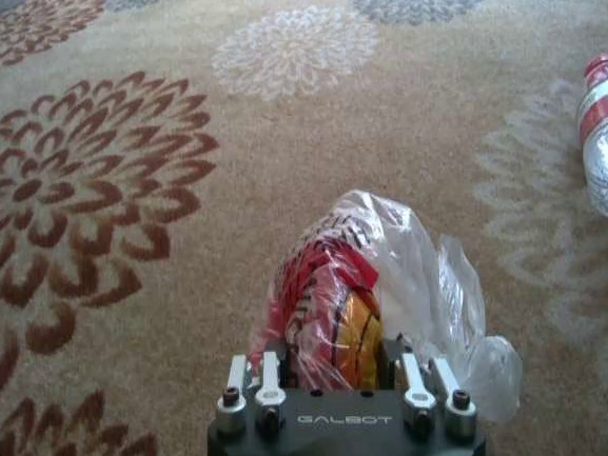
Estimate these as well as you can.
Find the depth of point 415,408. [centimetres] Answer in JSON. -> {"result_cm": 11.3}
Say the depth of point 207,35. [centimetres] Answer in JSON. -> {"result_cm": 78.7}
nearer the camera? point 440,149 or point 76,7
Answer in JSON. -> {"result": "point 440,149"}
